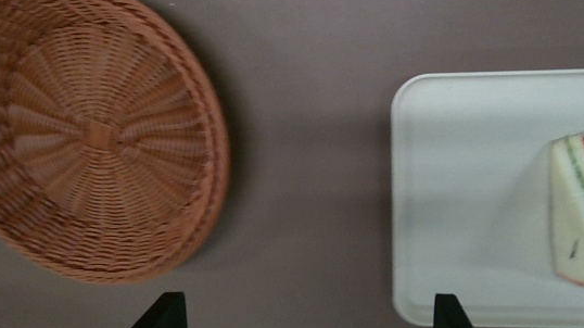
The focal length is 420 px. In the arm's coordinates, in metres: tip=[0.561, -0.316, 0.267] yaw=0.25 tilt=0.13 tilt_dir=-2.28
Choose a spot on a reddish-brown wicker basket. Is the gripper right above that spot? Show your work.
Reddish-brown wicker basket: pixel (98, 129)
Spot straight below the gripper: (360, 151)
Error right in the picture ≈ -0.266 m
Error up in the picture ≈ 0.022 m
Picture right, in the arm's axes = (cos(yaw), sin(yaw)) = (cos(0.25), sin(0.25)) = (0.969, 0.247)
Picture up, in the arm's axes = (-sin(yaw), cos(yaw)) = (-0.247, 0.969)
Move = error right · picture right + error up · picture up = -0.266 · (0.969, 0.247) + 0.022 · (-0.247, 0.969) = (-0.263, -0.044) m
Target = tip + move = (0.561, -0.316) + (-0.263, -0.044) = (0.298, -0.360) m
Distance to move = √((-0.263)² + (-0.044)²) = 0.267 m
Lined up (within 0.02 m)? 0.267 ≥ 0.02, so no
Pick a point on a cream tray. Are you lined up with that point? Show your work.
Cream tray: pixel (461, 224)
Spot straight below the gripper: (360, 151)
Error right in the picture ≈ 0.103 m
Error up in the picture ≈ -0.074 m
Picture right, in the arm's axes = (cos(yaw), sin(yaw)) = (cos(0.25), sin(0.25)) = (0.969, 0.247)
Picture up, in the arm's axes = (-sin(yaw), cos(yaw)) = (-0.247, 0.969)
Move = error right · picture right + error up · picture up = 0.103 · (0.969, 0.247) + (-0.074) · (-0.247, 0.969) = (0.118, -0.046) m
Target = tip + move = (0.561, -0.316) + (0.118, -0.046) = (0.679, -0.362) m
Distance to move = √(0.118² + (-0.046)²) = 0.127 m
Lined up (within 0.02 m)? 0.127 ≥ 0.02, so no
